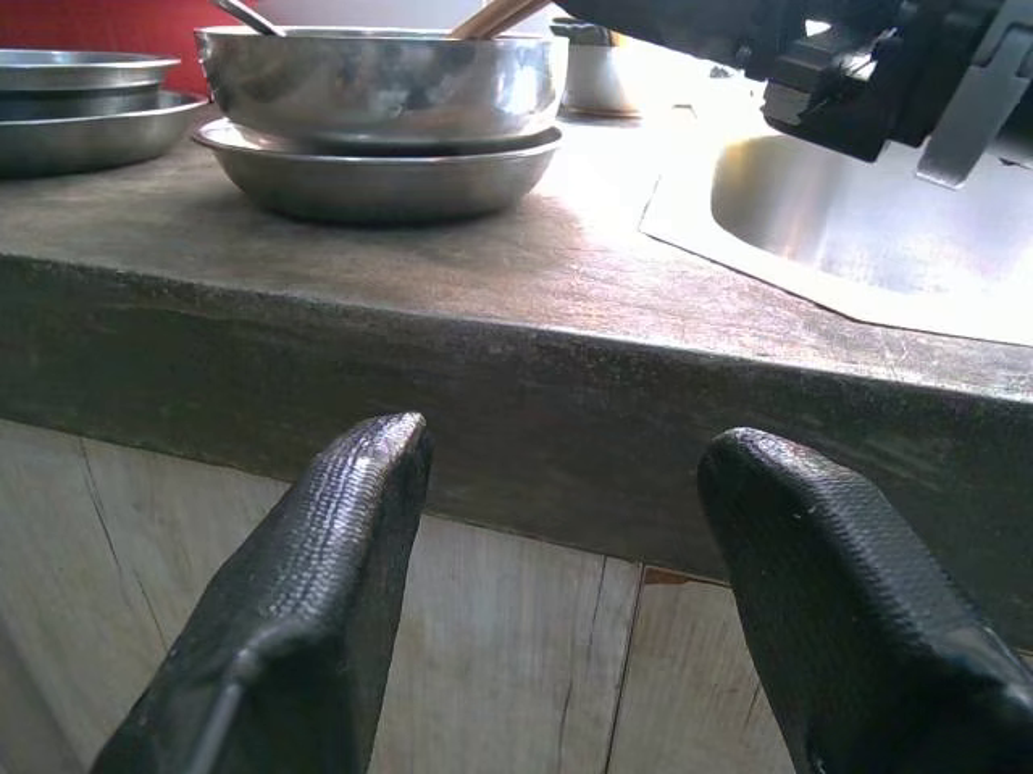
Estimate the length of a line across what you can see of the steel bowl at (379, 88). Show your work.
Real size ≈ 14.2 cm
Opposite edges: (212, 88), (562, 88)
Apparent size = 562 − 212 = 350 px
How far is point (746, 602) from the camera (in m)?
0.086
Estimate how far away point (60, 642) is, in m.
0.424
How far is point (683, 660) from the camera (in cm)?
26.1
